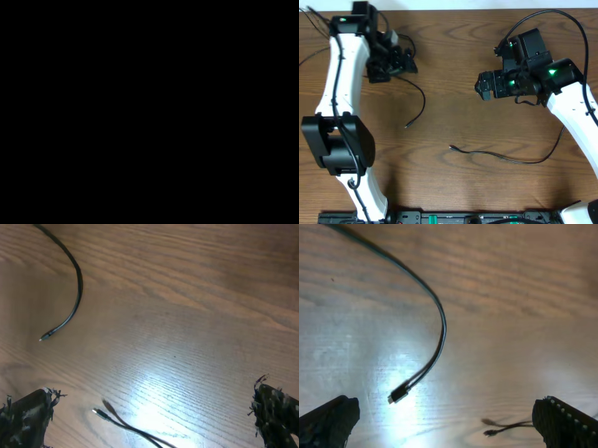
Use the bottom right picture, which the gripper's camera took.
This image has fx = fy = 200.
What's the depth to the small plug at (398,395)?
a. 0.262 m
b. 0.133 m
a
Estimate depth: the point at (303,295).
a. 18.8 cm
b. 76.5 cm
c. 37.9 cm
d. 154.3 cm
a
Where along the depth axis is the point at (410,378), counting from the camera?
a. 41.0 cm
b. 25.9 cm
b
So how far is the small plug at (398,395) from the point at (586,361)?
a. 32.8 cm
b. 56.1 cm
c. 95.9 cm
a
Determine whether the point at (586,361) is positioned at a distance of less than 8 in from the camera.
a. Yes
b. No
b
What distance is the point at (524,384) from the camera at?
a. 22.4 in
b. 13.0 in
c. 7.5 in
b
